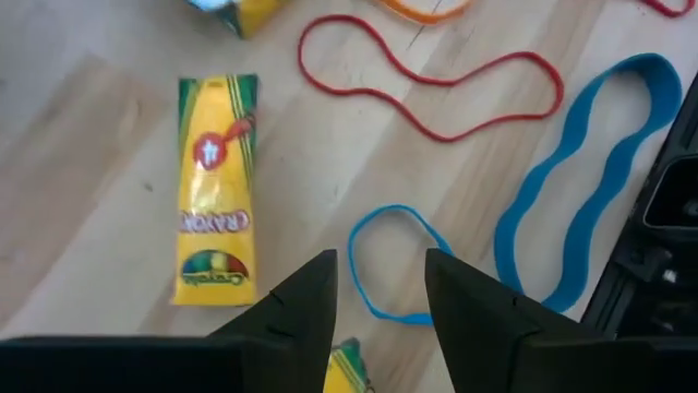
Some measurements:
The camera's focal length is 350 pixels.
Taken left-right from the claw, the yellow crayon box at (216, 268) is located 6.2 cm to the left.
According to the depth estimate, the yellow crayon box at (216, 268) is 13.6 cm from the camera.
